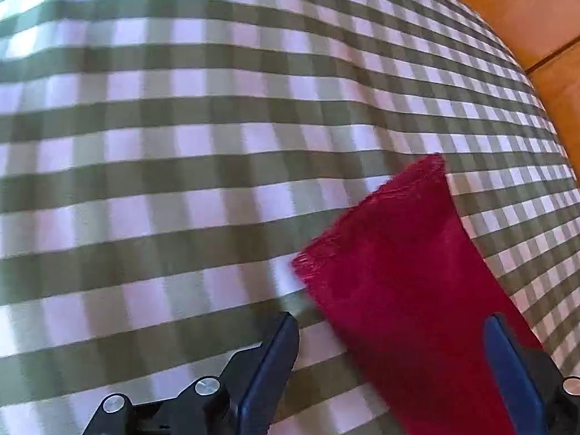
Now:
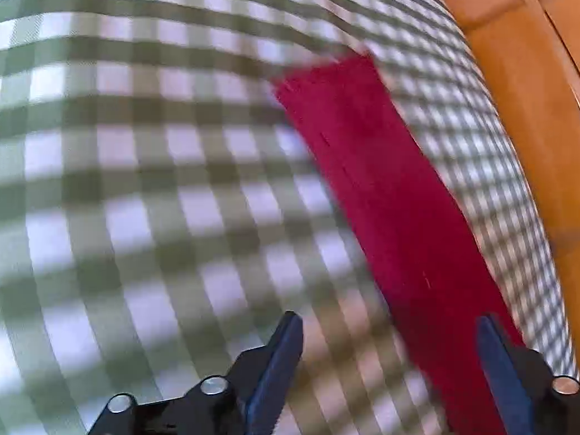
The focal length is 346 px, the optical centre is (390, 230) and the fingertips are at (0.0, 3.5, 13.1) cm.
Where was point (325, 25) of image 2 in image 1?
[358, 129]
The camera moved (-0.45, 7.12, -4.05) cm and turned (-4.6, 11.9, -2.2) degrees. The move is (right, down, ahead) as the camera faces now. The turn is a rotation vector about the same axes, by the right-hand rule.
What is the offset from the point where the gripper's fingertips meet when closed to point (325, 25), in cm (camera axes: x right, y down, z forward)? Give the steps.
In image 1: (358, 129)
Lens distortion: too large to triangulate
Depth by eye ≈ 19.7 cm
Right of the camera ≈ -4.3 cm
Down from the camera ≈ -13.6 cm
From the fingertips = (right, down, depth) - fingertips = (-4.3, -13.6, 19.7) - (0.0, 3.5, 13.1) = (-4.3, -17.1, 6.6) cm
If I closed now, would that point be between the fingertips? no
